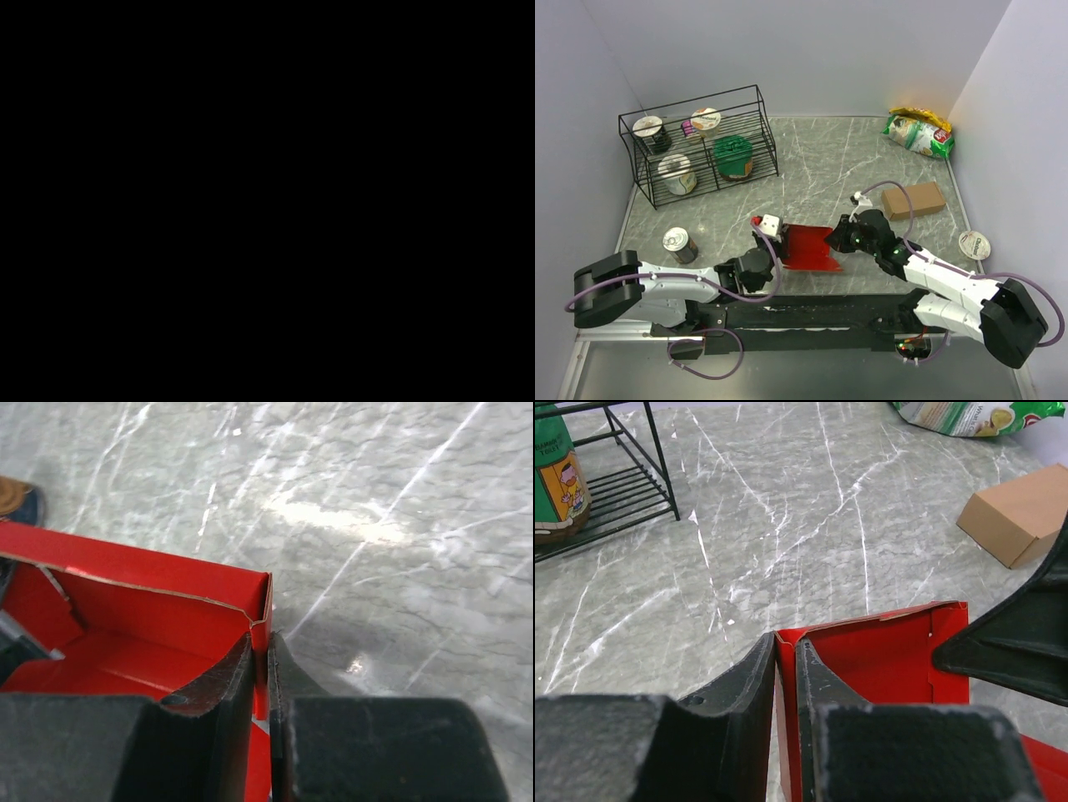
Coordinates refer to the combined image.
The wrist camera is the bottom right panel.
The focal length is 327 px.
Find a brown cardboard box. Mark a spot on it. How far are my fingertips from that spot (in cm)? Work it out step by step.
Where the fingertips would meet: pixel (787, 642), depth ≈ 14.9 cm
Brown cardboard box: pixel (1022, 515), depth ≈ 38.2 cm
Forward = object depth − fingertip depth = 38.2 − 14.9 = 23.3 cm
Right of the fingertips ≈ 26.9 cm
Down from the fingertips ≈ -12.3 cm
Total distance = √(forward² + right² + down²) = √(23.3² + 26.9² + (-12.3)²) = 37.7 cm
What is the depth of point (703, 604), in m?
0.329
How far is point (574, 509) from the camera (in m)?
0.331
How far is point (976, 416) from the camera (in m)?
0.544
